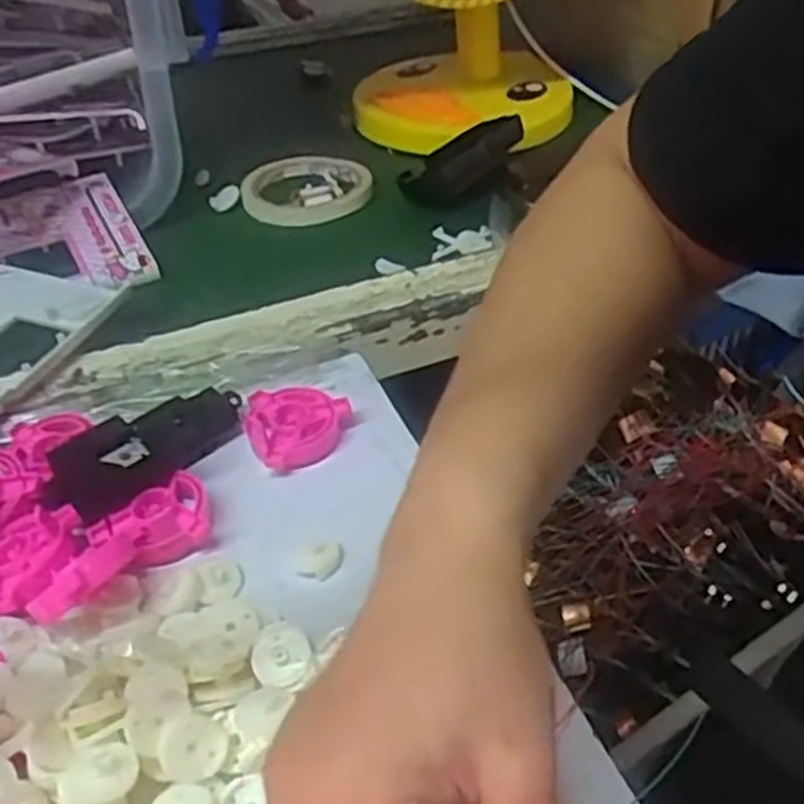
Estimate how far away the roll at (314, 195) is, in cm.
68.6
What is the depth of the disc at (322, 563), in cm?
39.9
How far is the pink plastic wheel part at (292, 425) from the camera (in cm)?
46.1
